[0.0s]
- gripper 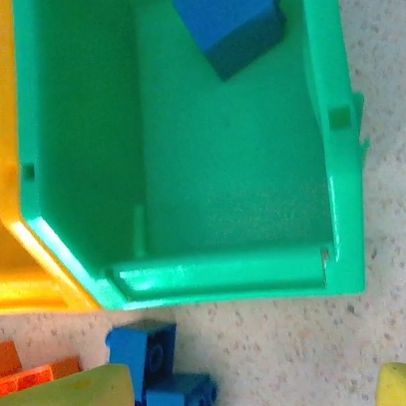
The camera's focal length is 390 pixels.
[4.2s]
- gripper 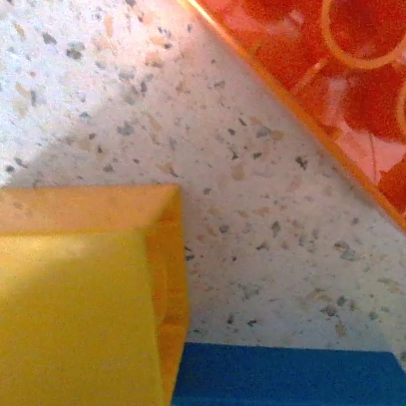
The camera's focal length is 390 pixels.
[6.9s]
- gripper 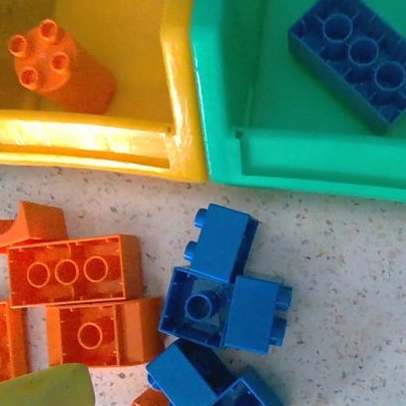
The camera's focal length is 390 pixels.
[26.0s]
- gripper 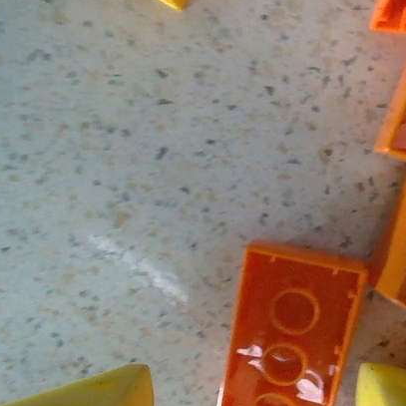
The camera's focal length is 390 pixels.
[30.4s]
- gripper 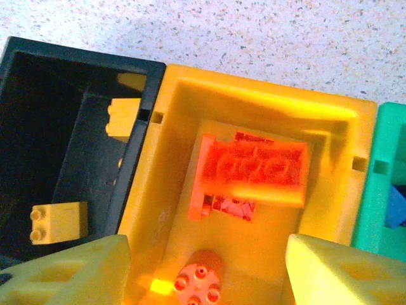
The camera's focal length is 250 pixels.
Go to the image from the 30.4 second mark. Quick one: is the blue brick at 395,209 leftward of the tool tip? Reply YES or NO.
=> NO
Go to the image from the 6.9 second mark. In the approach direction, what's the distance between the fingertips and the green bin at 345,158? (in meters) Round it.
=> About 0.08 meters
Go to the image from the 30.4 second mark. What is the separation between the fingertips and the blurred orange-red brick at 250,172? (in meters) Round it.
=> About 0.07 meters
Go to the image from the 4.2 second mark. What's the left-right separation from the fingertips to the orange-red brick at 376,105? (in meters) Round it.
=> Right by 0.02 meters
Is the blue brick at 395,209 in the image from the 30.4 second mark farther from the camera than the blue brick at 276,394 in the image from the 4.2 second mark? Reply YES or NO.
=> YES
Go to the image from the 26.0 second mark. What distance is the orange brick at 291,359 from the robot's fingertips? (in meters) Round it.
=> About 0.02 meters
